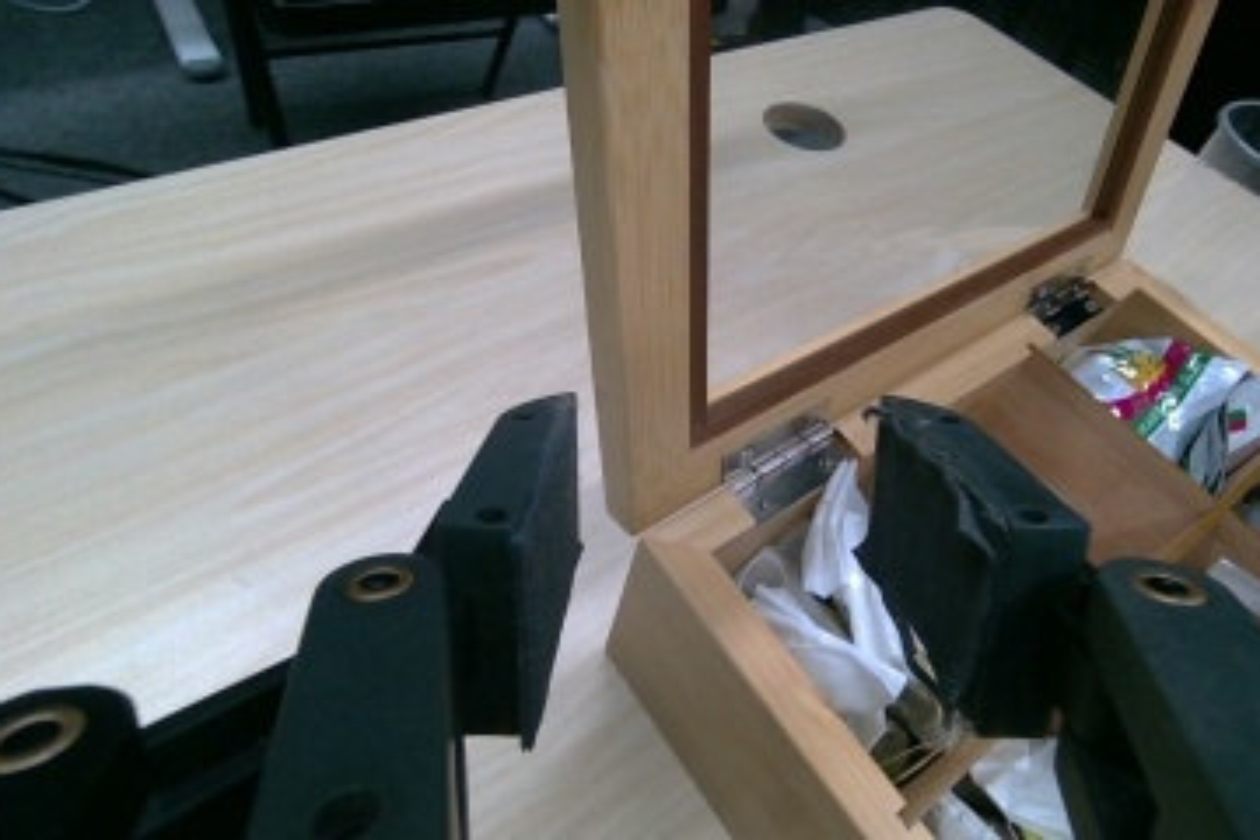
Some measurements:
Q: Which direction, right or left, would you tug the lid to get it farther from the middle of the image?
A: right
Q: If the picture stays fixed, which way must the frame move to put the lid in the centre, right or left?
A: right
